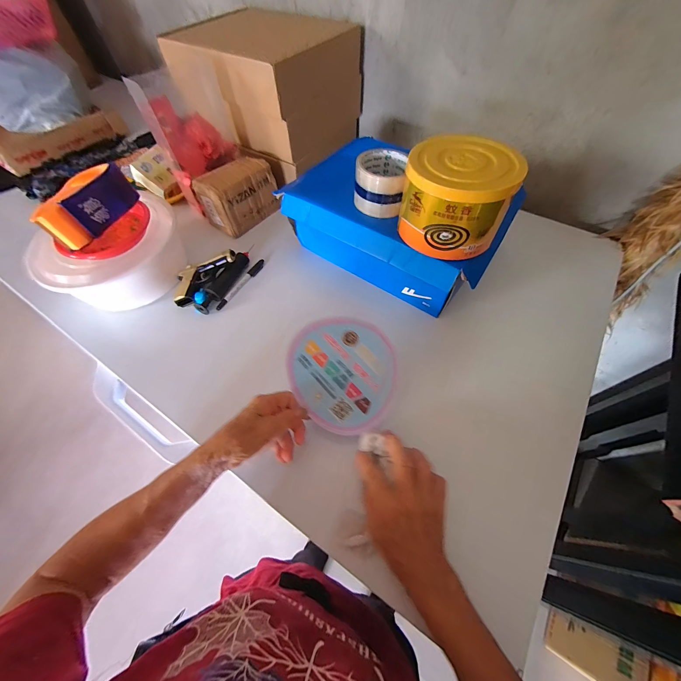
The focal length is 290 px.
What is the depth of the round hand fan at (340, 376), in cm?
39.5
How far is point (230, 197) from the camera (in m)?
0.561
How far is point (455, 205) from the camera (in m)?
0.330
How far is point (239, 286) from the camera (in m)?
0.542
